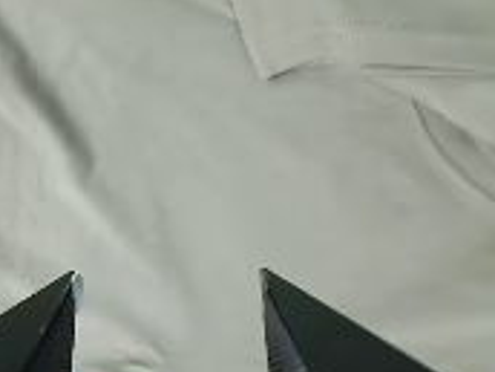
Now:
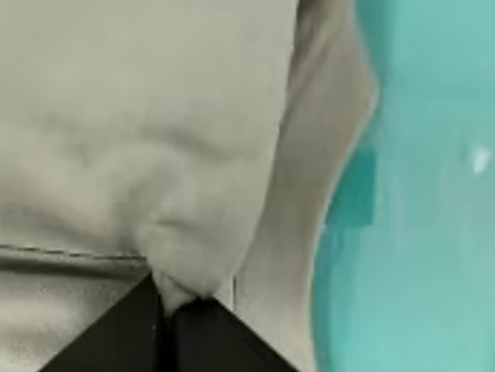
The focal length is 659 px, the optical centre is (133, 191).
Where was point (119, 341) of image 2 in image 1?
on the gripper
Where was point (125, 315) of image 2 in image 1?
on the gripper
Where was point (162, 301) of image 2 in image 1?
on the gripper
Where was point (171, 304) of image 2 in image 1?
on the gripper
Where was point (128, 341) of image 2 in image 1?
on the gripper
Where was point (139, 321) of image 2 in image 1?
on the gripper
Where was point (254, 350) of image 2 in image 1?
on the gripper
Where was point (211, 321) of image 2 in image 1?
on the gripper
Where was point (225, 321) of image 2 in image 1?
on the gripper
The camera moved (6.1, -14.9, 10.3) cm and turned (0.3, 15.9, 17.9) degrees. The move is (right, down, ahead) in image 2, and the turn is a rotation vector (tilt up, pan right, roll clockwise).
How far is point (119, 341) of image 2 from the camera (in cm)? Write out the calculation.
In image 1: it moves with the camera, so can't triangulate
Depth ~ 12.3 cm
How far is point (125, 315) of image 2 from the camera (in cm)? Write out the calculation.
In image 1: it moves with the camera, so can't triangulate
Depth ~ 13.6 cm
